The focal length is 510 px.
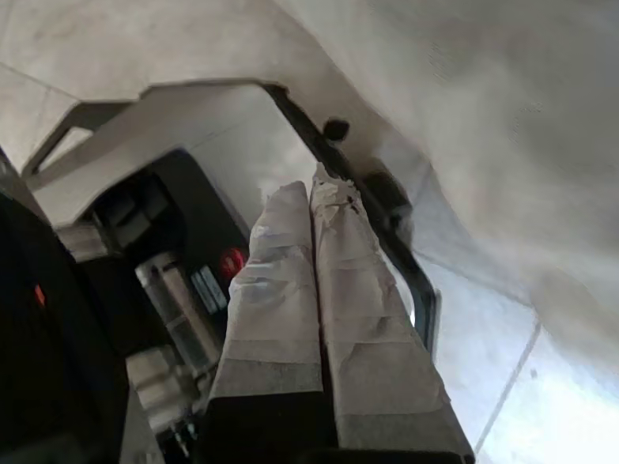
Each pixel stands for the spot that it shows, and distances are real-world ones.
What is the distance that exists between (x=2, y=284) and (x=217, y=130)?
0.248 metres

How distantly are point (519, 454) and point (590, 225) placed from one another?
538 millimetres

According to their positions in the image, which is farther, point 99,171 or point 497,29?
point 99,171

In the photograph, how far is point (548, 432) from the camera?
0.586m

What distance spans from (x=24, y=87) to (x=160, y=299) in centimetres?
64.0

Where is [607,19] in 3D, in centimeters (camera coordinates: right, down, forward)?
(8.0, -5.7, 14.2)

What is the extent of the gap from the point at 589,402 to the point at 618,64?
53.1cm

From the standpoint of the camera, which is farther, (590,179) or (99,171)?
(99,171)

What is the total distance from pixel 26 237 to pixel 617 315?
31.3cm

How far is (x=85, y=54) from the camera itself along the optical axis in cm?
86.6

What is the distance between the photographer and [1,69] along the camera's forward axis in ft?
3.138

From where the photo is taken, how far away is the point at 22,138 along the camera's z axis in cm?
93.0

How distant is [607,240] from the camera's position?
14.7 cm

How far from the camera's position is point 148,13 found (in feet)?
2.644

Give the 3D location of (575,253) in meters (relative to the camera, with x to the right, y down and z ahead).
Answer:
(0.077, 0.006, 0.155)

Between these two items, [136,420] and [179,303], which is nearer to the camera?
[136,420]

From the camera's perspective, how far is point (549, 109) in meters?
0.151

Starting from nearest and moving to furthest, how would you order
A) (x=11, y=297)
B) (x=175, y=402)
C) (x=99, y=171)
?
(x=11, y=297)
(x=175, y=402)
(x=99, y=171)

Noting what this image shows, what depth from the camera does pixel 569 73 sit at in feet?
0.482

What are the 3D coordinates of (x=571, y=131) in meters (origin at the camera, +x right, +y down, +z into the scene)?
(0.073, -0.028, 0.148)

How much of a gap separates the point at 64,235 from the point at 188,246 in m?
0.128

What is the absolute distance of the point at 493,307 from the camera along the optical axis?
608 millimetres

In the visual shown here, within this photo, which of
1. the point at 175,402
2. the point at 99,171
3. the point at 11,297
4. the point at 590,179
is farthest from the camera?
the point at 99,171
